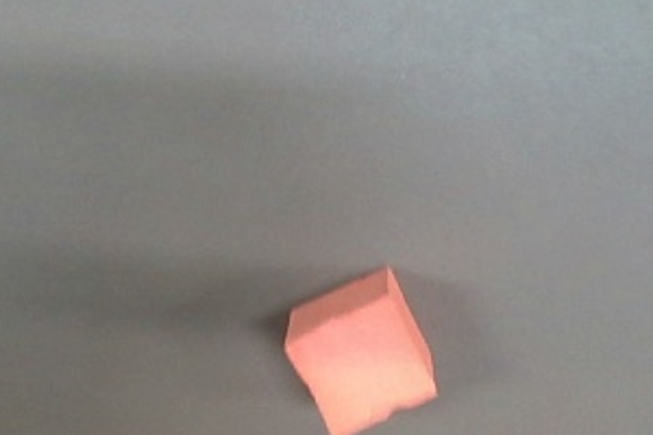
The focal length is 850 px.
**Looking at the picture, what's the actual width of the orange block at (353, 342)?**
6.5 cm

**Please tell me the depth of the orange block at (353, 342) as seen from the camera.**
43.6 cm

